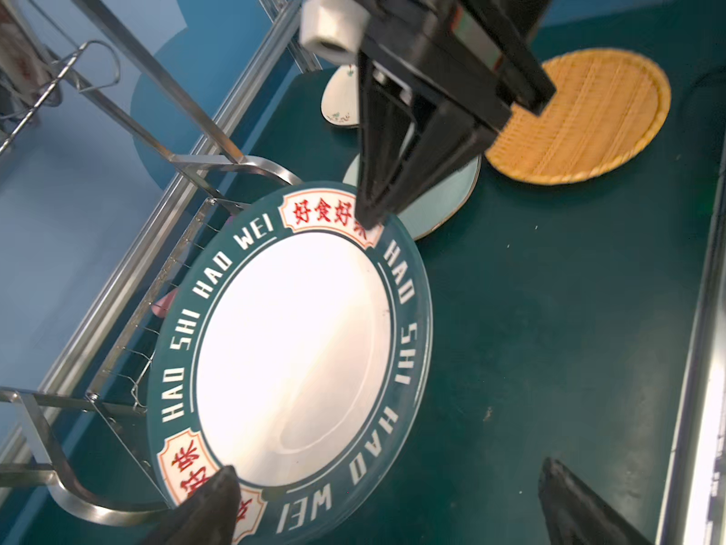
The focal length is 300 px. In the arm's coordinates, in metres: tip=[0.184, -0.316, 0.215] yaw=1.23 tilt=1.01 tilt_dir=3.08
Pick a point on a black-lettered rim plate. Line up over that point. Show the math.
Black-lettered rim plate: at (296, 348)
Going straight down, the gripper lands at: (479, 474)
Gap right in the image ≈ -0.078 m
Gap up in the image ≈ 0.065 m
Image right, in the arm's axes = (cos(yaw), sin(yaw)) = (cos(1.23), sin(1.23)) = (0.334, 0.942)
Image up, in the arm's axes = (-sin(yaw), cos(yaw)) = (-0.942, 0.334)
Move = gap right · image right + gap up · image up = -0.078 · (0.334, 0.942) + 0.065 · (-0.942, 0.334) = (-0.087, -0.052) m
Target = tip + move = (0.184, -0.316) + (-0.087, -0.052) = (0.097, -0.368) m
Distance to move = √((-0.087)² + (-0.052)²) = 0.101 m
Lined up before the move (within 0.02 m)? 0.101 ≥ 0.02, so no
